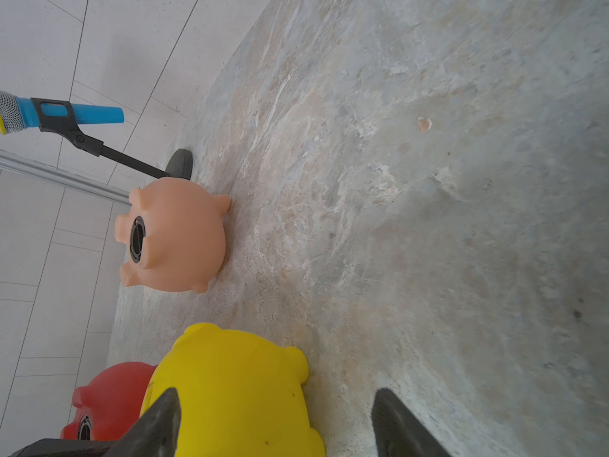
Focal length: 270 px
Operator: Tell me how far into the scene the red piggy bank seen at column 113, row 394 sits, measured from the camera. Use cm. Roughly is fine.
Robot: 25 cm
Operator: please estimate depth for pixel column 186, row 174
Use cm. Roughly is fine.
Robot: 46 cm
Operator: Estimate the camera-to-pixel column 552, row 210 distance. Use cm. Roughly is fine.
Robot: 13 cm
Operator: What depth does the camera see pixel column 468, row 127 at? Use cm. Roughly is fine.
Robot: 16 cm
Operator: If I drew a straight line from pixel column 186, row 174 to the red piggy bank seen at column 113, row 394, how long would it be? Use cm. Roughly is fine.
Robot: 32 cm
